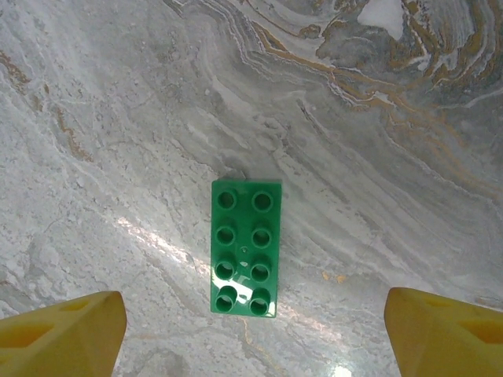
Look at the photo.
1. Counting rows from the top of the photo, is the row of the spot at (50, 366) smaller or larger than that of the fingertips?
Larger
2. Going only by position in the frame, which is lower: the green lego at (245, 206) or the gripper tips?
The gripper tips
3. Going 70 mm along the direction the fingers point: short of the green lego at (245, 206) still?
No
